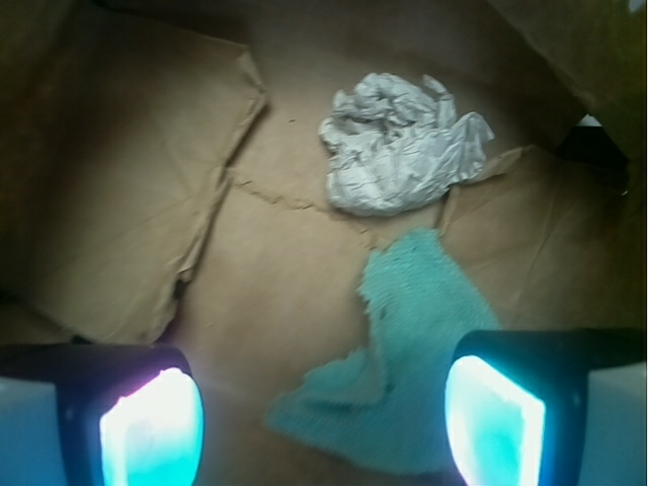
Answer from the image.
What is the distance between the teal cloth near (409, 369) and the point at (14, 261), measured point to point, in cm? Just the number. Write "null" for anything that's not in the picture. 19.5
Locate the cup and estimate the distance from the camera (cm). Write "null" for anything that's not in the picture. null
